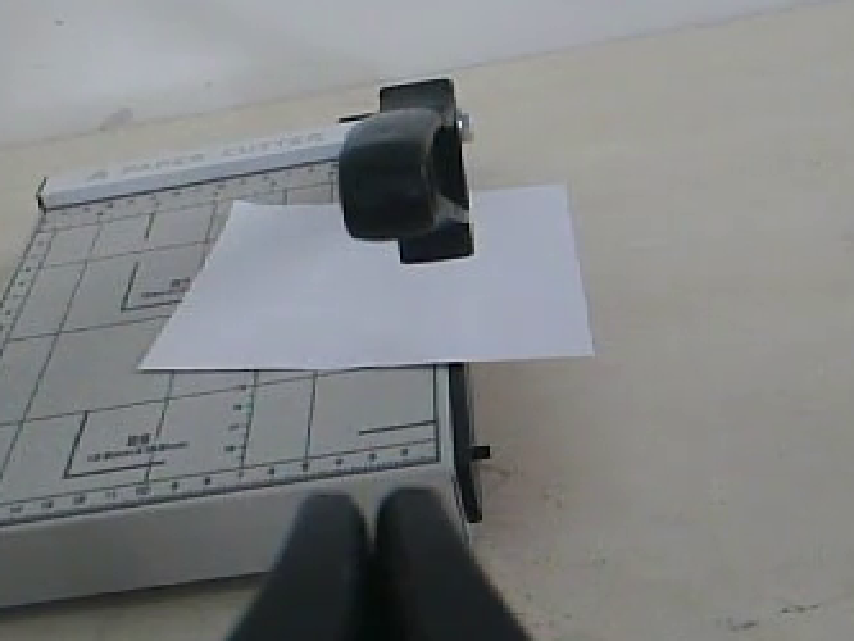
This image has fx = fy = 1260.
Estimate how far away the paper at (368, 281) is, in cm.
46.8
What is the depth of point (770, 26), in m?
0.65
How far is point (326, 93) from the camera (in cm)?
69.9
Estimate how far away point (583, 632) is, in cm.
35.0
